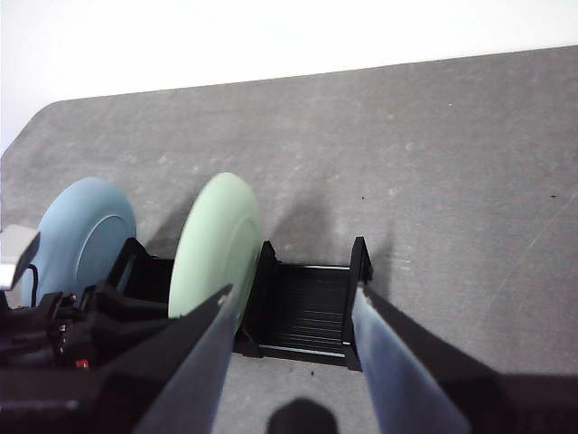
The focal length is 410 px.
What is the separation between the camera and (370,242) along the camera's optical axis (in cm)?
52.1

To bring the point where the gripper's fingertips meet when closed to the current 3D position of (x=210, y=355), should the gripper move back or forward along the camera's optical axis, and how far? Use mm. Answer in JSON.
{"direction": "back", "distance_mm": 33}

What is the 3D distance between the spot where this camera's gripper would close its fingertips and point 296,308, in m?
0.36

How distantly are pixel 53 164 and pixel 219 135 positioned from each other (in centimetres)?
35.4

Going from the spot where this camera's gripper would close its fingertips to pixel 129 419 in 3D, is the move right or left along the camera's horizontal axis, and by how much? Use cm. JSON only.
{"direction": "left", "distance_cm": 2.5}

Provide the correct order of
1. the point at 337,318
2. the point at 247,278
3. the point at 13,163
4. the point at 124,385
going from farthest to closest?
the point at 13,163 > the point at 337,318 > the point at 247,278 > the point at 124,385

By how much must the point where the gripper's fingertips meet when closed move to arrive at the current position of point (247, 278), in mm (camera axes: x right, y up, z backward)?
(-48, -37, -274)

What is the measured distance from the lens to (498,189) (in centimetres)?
51.3

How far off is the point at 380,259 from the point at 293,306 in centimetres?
12.1

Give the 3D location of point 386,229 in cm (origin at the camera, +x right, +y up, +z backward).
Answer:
(11.6, -1.7, -52.6)

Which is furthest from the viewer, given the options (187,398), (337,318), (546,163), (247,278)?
(546,163)

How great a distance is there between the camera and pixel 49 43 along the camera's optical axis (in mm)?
831

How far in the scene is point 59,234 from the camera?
408mm

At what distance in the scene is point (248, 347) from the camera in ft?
1.51

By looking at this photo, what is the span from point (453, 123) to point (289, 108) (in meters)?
0.28

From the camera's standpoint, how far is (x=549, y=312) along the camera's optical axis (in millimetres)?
417

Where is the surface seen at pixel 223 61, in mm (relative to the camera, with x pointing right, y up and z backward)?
(-140, 295, -784)

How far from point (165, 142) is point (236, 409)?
0.50 meters

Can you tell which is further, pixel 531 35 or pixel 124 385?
pixel 531 35

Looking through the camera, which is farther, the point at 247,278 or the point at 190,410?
the point at 247,278

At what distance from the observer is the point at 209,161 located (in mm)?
694

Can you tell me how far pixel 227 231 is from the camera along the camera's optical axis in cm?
34.0

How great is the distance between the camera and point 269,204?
0.60 m

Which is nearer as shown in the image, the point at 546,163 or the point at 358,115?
the point at 546,163

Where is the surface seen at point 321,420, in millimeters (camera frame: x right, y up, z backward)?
(26, -209, -416)

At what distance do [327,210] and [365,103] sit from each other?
0.22m

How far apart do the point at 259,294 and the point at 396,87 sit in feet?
1.39
